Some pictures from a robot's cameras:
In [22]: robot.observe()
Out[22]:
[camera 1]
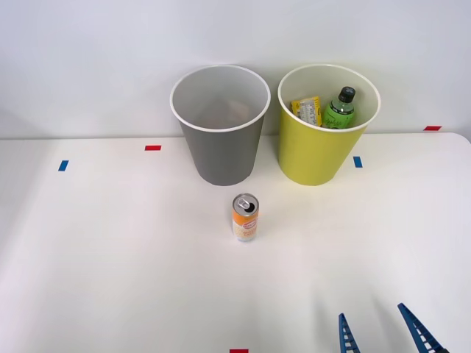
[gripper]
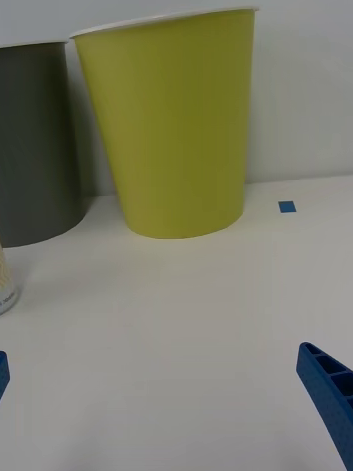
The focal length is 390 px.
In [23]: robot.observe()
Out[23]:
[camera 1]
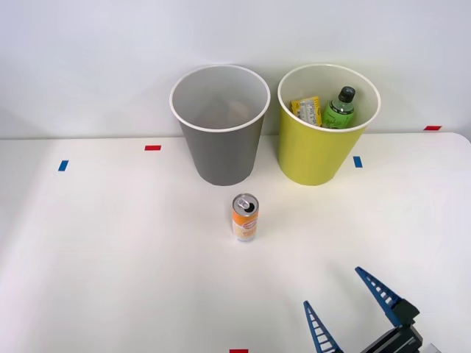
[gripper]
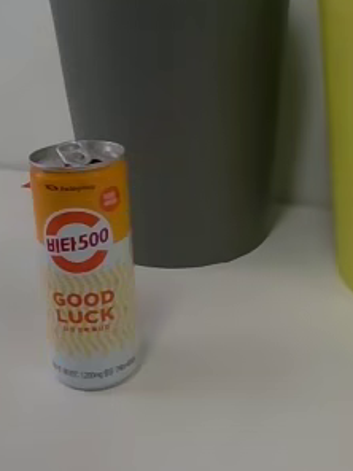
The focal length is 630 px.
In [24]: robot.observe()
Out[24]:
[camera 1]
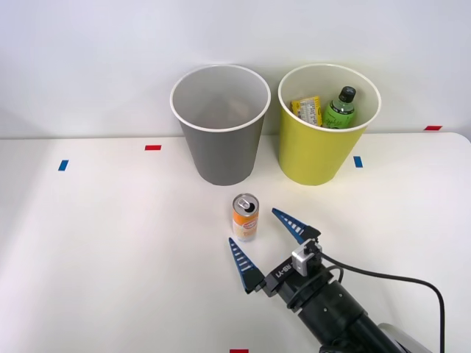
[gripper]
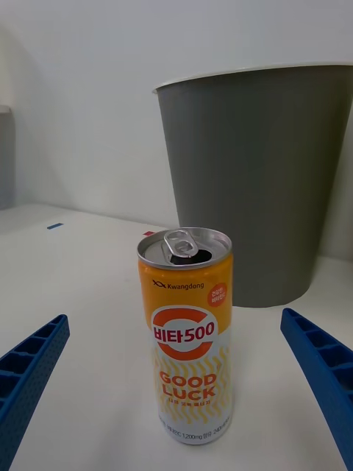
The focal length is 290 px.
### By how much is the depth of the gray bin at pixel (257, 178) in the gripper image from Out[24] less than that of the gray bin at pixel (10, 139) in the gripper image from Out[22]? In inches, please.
7.2 inches

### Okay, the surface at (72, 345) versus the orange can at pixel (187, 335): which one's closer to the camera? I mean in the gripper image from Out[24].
the orange can at pixel (187, 335)

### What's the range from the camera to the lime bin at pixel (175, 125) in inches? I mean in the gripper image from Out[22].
about 15.9 inches

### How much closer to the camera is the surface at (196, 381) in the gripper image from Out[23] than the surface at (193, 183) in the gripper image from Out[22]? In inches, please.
2.5 inches

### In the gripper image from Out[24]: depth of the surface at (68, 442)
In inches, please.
about 7.7 inches

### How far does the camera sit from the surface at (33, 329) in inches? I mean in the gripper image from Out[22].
about 13.3 inches

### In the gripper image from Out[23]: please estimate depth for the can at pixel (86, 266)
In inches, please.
about 13.0 inches

